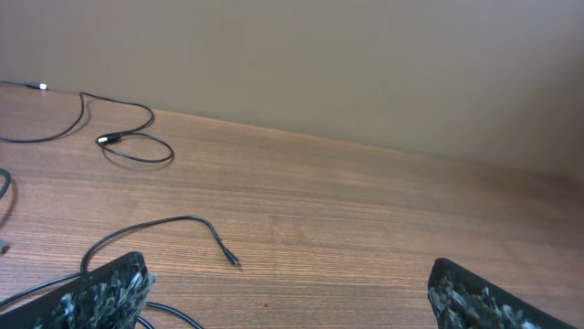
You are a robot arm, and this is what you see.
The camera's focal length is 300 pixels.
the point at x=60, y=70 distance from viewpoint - 52.7 centimetres
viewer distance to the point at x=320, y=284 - 31.4 centimetres
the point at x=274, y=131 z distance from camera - 62.0 centimetres
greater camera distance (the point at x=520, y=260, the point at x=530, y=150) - The point at x=530, y=150
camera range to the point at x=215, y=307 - 26.3 centimetres
